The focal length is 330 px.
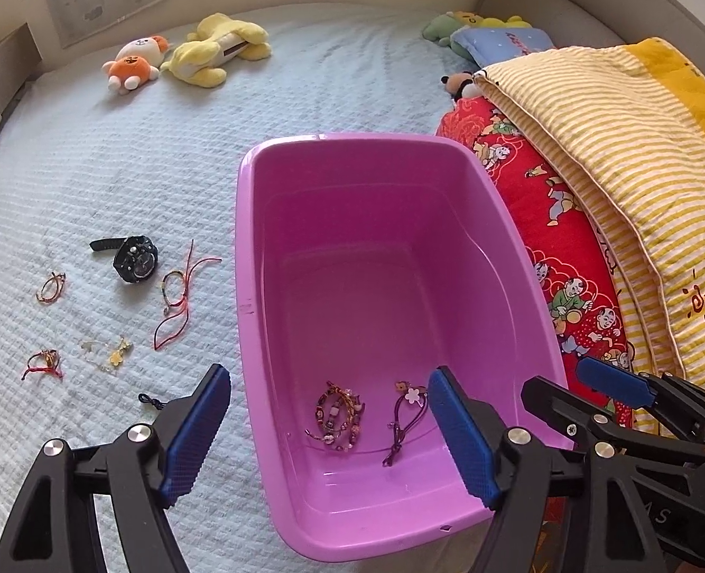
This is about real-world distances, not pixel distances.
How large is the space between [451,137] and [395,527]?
1.595 feet

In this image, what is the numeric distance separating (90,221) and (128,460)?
536 mm

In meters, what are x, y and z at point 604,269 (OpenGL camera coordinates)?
(0.254, 0.016, -0.253)

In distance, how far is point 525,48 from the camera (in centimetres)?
57.0

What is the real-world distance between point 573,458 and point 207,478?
1.238 ft

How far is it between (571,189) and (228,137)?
1.759 ft

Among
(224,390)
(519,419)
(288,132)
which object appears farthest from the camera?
(288,132)

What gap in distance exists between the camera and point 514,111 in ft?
1.12

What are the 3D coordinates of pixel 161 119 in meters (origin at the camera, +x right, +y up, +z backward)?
(-0.380, 0.339, -0.508)

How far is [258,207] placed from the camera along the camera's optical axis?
10.59 inches

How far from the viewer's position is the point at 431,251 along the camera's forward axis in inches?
16.82

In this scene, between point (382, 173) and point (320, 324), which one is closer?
point (382, 173)

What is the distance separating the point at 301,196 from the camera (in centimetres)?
34.5

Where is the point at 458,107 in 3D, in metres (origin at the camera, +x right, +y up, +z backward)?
(0.174, 0.283, -0.440)

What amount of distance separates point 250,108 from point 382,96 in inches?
11.03

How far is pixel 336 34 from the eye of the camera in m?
0.72

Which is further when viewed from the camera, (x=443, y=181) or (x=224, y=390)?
(x=443, y=181)

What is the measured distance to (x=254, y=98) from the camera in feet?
1.84

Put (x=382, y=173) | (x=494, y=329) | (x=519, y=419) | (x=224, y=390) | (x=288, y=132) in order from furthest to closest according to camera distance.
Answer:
(x=288, y=132) > (x=382, y=173) > (x=494, y=329) > (x=519, y=419) > (x=224, y=390)

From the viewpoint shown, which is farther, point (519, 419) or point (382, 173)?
point (382, 173)

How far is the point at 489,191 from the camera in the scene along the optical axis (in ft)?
0.98

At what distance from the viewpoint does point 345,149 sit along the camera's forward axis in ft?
0.99

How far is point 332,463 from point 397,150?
35.7 cm
